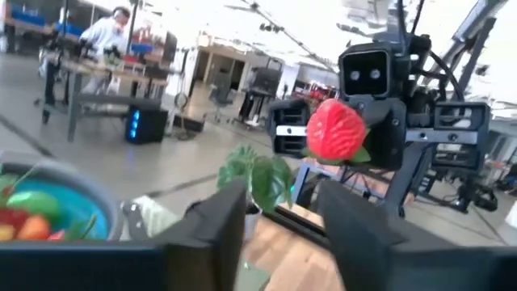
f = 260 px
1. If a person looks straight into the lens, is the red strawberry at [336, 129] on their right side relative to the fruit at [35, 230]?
no
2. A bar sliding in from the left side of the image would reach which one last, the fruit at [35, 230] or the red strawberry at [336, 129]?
the red strawberry
